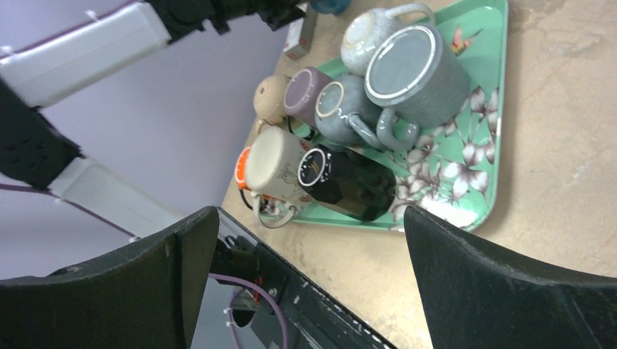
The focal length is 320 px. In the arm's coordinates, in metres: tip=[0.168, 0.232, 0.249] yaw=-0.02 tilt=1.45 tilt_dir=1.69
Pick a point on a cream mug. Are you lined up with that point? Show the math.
Cream mug: at (279, 148)
Where the gripper would land, going straight down: (503, 278)
Gap right in the picture ~ -0.202 m
Gap up in the picture ~ 0.189 m
Picture right, in the arm's axes = (cos(yaw), sin(yaw)) = (cos(-0.02), sin(-0.02)) = (1.000, -0.020)
Picture up, in the arm's axes = (-sin(yaw), cos(yaw)) = (0.020, 1.000)
Move = gap right * picture right + gap up * picture up = -0.202 * (1.000, -0.020) + 0.189 * (0.020, 1.000) = (-0.198, 0.193) m
New position = tip + move = (0.168, 0.232) + (-0.198, 0.193) = (-0.030, 0.425) m
Length of the move = sqrt((-0.198)**2 + 0.193**2) = 0.277 m
Lined up (within 0.02 m)? 0.277 >= 0.02, so no
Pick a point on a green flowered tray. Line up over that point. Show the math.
Green flowered tray: at (446, 171)
Where the gripper would land, going straight down: (503, 278)
Gap right in the picture ~ -0.027 m
Gap up in the picture ~ 0.124 m
Picture right, in the arm's axes = (cos(yaw), sin(yaw)) = (cos(-0.02), sin(-0.02)) = (1.000, -0.020)
Picture up, in the arm's axes = (-sin(yaw), cos(yaw)) = (0.020, 1.000)
Move = gap right * picture right + gap up * picture up = -0.027 * (1.000, -0.020) + 0.124 * (0.020, 1.000) = (-0.025, 0.125) m
New position = tip + move = (0.168, 0.232) + (-0.025, 0.125) = (0.143, 0.357) m
Length of the move = sqrt((-0.025)**2 + 0.125**2) = 0.127 m
Lined up to begin with (within 0.02 m)? 0.127 >= 0.02, so no
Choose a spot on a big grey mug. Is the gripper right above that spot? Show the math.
Big grey mug: at (416, 85)
Where the gripper would land, going straight down: (503, 278)
Gap right in the picture ~ -0.004 m
Gap up in the picture ~ 0.184 m
Picture right, in the arm's axes = (cos(yaw), sin(yaw)) = (cos(-0.02), sin(-0.02)) = (1.000, -0.020)
Picture up, in the arm's axes = (-sin(yaw), cos(yaw)) = (0.020, 1.000)
Move = gap right * picture right + gap up * picture up = -0.004 * (1.000, -0.020) + 0.184 * (0.020, 1.000) = (0.000, 0.184) m
New position = tip + move = (0.168, 0.232) + (0.000, 0.184) = (0.168, 0.416) m
Length of the move = sqrt(0.000**2 + 0.184**2) = 0.184 m
Lined up (within 0.02 m)? 0.184 >= 0.02, so no
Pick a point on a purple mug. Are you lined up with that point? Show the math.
Purple mug: at (307, 83)
Where the gripper would land, going straight down: (503, 278)
Gap right in the picture ~ -0.168 m
Gap up in the picture ~ 0.303 m
Picture right, in the arm's axes = (cos(yaw), sin(yaw)) = (cos(-0.02), sin(-0.02)) = (1.000, -0.020)
Picture up, in the arm's axes = (-sin(yaw), cos(yaw)) = (0.020, 1.000)
Move = gap right * picture right + gap up * picture up = -0.168 * (1.000, -0.020) + 0.303 * (0.020, 1.000) = (-0.162, 0.306) m
New position = tip + move = (0.168, 0.232) + (-0.162, 0.306) = (0.006, 0.538) m
Length of the move = sqrt((-0.162)**2 + 0.306**2) = 0.346 m
Lined up (within 0.02 m)? 0.346 >= 0.02, so no
